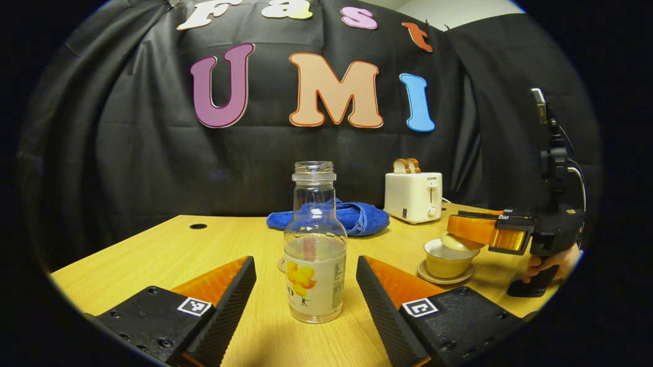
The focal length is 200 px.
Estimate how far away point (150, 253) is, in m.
0.284
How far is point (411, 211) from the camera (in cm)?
49.7
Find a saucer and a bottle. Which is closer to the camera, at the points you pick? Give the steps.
Saucer: pixel (425, 274), depth ≈ 21.1 cm
Bottle: pixel (315, 232), depth ≈ 15.6 cm
Comparison: 15.6 < 21.1
Answer: bottle
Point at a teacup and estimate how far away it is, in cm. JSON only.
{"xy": [449, 257], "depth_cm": 18.1}
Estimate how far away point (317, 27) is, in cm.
60.2
